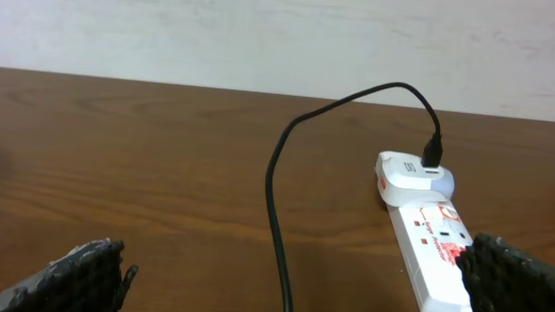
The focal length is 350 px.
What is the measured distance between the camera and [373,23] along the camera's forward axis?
1.808ft

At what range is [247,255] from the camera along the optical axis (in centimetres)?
31.3

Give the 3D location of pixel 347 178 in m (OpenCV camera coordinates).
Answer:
(0.086, 0.027, 0.419)

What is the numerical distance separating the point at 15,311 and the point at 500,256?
0.334ft

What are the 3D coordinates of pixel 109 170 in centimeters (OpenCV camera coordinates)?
(-19.4, 1.7, 40.2)

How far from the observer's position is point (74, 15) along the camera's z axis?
56.8 cm

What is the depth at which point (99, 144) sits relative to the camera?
448 millimetres

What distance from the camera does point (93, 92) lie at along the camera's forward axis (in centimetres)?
57.5

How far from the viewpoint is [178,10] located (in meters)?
0.557

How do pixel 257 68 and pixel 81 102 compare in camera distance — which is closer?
pixel 81 102

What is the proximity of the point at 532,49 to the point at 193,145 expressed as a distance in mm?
564

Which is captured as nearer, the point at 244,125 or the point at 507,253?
the point at 507,253

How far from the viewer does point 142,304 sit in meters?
0.267

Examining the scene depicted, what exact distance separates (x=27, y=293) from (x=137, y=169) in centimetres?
35.7

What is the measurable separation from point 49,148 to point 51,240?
16.7 cm

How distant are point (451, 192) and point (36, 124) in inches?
20.79

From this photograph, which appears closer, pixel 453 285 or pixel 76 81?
pixel 453 285

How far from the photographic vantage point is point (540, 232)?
36.5 centimetres

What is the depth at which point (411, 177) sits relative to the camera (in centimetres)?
33.6

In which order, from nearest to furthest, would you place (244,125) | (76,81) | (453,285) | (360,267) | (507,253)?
1. (507,253)
2. (453,285)
3. (360,267)
4. (244,125)
5. (76,81)

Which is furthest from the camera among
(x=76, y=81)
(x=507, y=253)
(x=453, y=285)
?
(x=76, y=81)

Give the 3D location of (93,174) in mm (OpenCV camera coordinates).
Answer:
(-208, 20, 395)

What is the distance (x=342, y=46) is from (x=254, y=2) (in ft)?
0.531
